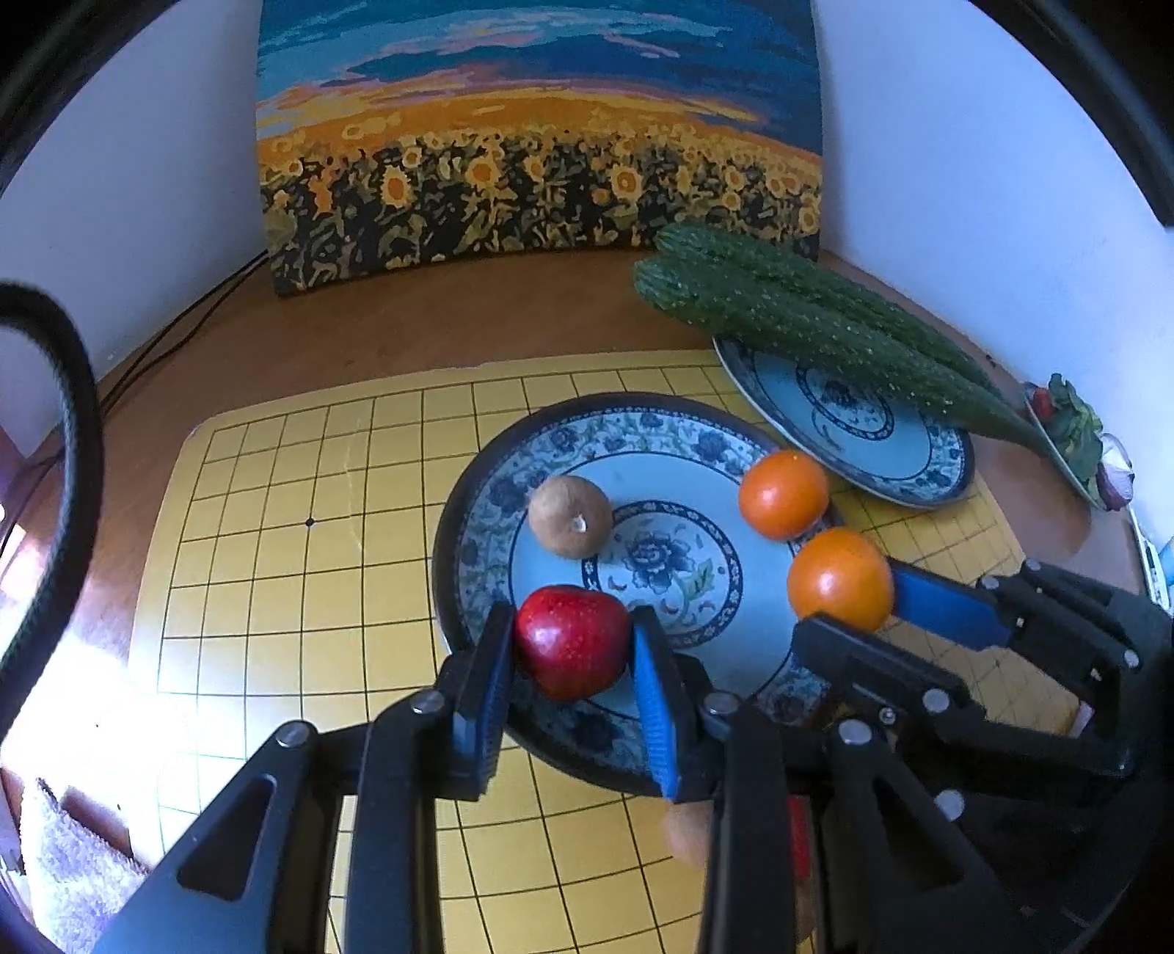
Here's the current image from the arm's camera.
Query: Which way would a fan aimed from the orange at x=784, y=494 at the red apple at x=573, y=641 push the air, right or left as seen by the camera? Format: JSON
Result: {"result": "left"}
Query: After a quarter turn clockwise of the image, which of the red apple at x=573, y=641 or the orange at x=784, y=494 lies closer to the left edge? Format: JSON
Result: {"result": "the red apple"}
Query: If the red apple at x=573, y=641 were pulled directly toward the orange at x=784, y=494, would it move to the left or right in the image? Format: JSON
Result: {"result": "right"}
